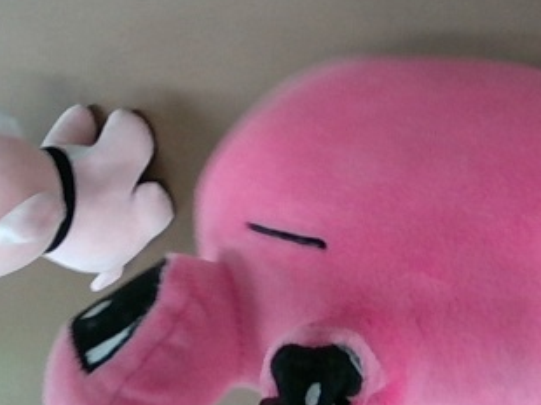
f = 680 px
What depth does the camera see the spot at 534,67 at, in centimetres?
Along the camera's viewing axis, the spot at 534,67 is 33.0 cm out.
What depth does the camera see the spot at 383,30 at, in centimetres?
Along the camera's viewing axis, the spot at 383,30 is 37.2 cm out.
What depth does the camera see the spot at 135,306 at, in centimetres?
Along the camera's viewing axis, the spot at 135,306 is 18.8 cm out.
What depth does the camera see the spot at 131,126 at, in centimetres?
Along the camera's viewing axis, the spot at 131,126 is 49.2 cm out.
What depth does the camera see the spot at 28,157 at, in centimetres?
Along the camera's viewing axis, the spot at 28,157 is 43.2 cm out.
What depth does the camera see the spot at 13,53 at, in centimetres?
Along the camera's viewing axis, the spot at 13,53 is 56.1 cm out.
